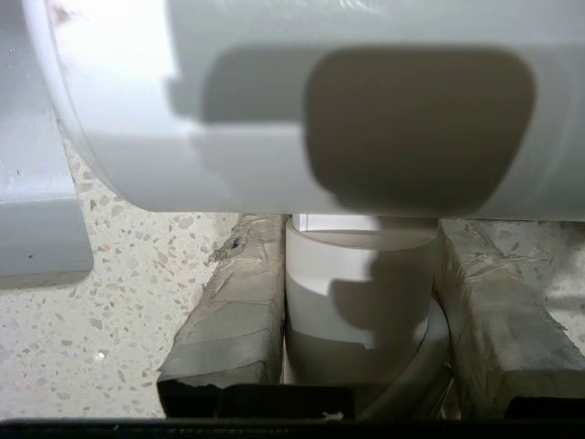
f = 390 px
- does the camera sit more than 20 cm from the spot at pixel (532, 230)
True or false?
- false
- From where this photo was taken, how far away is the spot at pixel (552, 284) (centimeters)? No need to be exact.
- 15 cm
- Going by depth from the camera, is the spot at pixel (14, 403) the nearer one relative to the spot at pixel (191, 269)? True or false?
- false
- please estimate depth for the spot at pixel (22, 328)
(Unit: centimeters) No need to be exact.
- 17 cm
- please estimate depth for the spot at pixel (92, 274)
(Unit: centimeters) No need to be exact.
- 16 cm
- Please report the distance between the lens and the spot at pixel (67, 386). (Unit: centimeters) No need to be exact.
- 17 cm
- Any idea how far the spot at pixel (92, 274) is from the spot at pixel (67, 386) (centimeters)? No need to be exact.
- 6 cm
